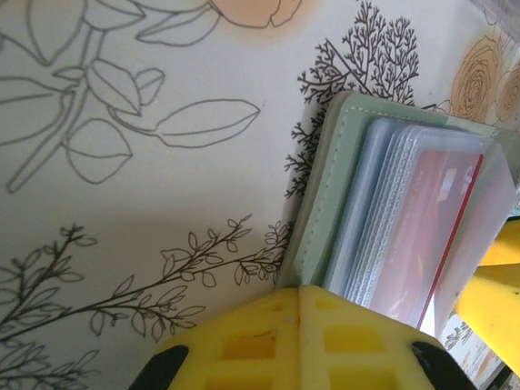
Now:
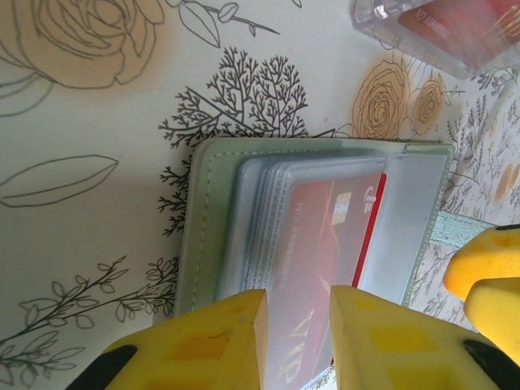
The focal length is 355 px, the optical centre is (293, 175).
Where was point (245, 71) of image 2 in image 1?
[375, 29]
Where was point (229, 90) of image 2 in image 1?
[359, 48]
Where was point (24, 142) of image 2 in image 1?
[188, 76]
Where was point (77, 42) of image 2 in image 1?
out of view
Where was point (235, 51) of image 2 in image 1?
[369, 6]
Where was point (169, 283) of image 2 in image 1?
[281, 249]
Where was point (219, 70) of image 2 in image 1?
[354, 25]
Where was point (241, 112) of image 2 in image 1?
[365, 73]
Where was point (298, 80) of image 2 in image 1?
[415, 46]
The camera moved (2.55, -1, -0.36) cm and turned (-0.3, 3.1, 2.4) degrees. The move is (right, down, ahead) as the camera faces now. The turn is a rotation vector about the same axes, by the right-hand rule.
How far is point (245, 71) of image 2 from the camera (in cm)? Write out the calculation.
Match in image 1: (375, 29)
Lens distortion: small
Without the rotation = (375, 29) rotated by (0.3, -3.1, -2.4) degrees = (349, 25)
Shift in x = 349 − 245 = 104 px
Pixels from centre = 349 − 293 = 56 px
Depth = (focal length × move right − pixels from centre × move ahead) / shift = (355 × 2.55 − 56 × (-0.36)) / 104 = (905.25 − (-20.16)) / 104 = 925.41 / 104 = 8.9 cm
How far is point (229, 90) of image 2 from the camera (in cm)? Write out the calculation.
Match in image 1: (359, 48)
Lens distortion: small
Without the rotation = (359, 48) rotated by (0.3, -3.1, -2.4) degrees = (334, 45)
Shift in x = 334 − 229 = 105 px
Pixels from centre = 334 − 293 = 41 px
Depth = (focal length × move right − pixels from centre × move ahead) / shift = (355 × 2.55 − 41 × (-0.36)) / 105 = (905.25 − (-14.76)) / 105 = 920.01 / 105 = 8.8 cm
